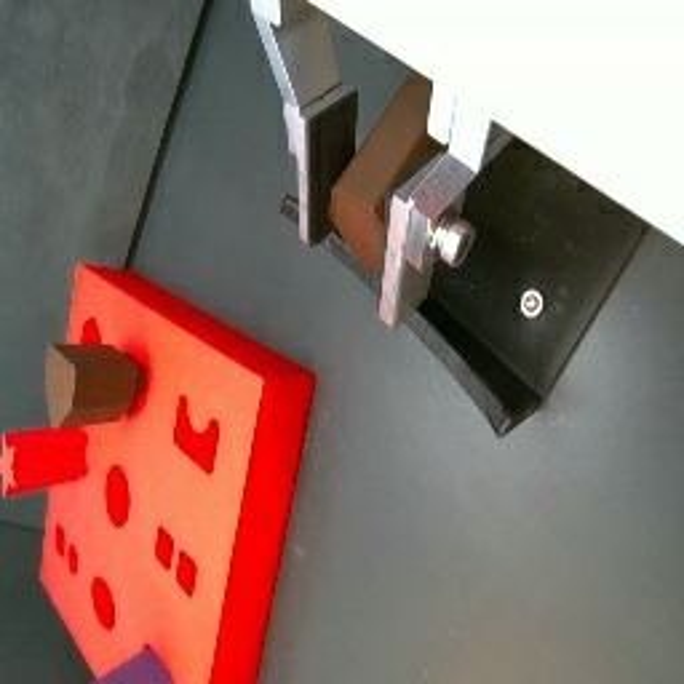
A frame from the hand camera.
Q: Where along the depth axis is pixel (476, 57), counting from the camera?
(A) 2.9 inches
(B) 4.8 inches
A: A
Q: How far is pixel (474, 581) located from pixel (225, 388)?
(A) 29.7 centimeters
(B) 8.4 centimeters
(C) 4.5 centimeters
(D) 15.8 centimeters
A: D
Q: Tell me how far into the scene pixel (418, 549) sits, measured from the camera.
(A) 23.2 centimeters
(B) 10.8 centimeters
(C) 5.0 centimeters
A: A
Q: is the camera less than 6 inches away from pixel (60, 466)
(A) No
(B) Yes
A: A
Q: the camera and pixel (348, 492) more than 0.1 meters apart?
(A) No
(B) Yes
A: B
